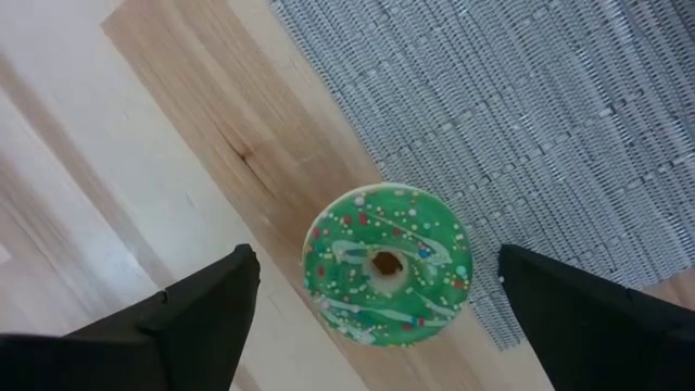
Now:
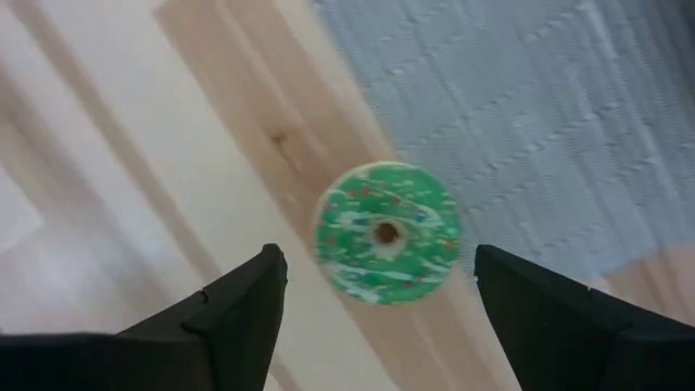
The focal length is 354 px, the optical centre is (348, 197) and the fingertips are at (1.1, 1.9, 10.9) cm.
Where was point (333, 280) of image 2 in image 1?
[322, 315]
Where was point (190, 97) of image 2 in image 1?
[146, 115]
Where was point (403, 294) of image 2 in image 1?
[401, 337]
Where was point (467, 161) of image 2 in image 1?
[458, 171]
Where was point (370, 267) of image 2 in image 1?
[366, 304]
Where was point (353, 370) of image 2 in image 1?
out of view
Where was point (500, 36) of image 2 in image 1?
[487, 24]
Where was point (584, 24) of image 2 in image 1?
[590, 3]
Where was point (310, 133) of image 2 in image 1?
[279, 148]
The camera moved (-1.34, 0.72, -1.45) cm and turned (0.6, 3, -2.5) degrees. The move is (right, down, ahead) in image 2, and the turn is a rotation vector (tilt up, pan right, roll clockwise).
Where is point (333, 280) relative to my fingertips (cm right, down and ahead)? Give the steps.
In image 1: (322, 315)
Lens distortion: small
Without the rotation = (322, 315) rotated by (-0.6, -3, 2.5) degrees = (298, 318)
Shift in y = 318 − 280 = 38 px
Pixels from centre = 318 − 197 = 121 px
Depth = (focal length × move down − pixels from centre × move ahead) ÷ shift = (354 × 0.72 − 121 × (-1.45)) ÷ 38 = (254.88 − (-175.45)) ÷ 38 = 430.33 ÷ 38 = 11.3 cm
Right of the camera = (x − centre x) × depth ÷ focal length = (333 − 348) × 11.3 ÷ 354 = -0.5 cm
Down from the camera = (y − centre y) × depth ÷ focal length = (280 − 197) × 11.3 ÷ 354 = 2.6 cm
From the fingertips = (right, down, depth) − fingertips = (-0.5, 2.6, 11.3) − (1.1, 1.9, 10.9) = (-1.6, 0.7, 0.4) cm
Would closing now pinch that exact spot? yes
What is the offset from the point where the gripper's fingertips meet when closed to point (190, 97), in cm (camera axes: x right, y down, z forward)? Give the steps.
In image 1: (146, 115)
Lens distortion: small
Without the rotation = (146, 115) rotated by (-0.6, -3, 2.5) degrees = (125, 107)
Shift in x = 125 − 190 = -65 px
Pixels from centre = 125 − 348 = -223 px
Depth = (focal length × move right − pixels from centre × move ahead) ÷ shift = (354 × (-1.34) − (-223) × (-1.45)) ÷ (-65) = (-474.36 − 323.35) ÷ (-65) = -797.71 ÷ (-65) = 12.3 cm
Right of the camera = (x − centre x) × depth ÷ focal length = (190 − 348) × 12.3 ÷ 354 = -5.5 cm
Down from the camera = (y − centre y) × depth ÷ focal length = (97 − 197) × 12.3 ÷ 354 = -3.5 cm
From the fingertips = (right, down, depth) − fingertips = (-5.5, -3.5, 12.3) − (1.1, 1.9, 10.9) = (-6.6, -5.4, 1.4) cm
Would closing now pinch that exact spot? no
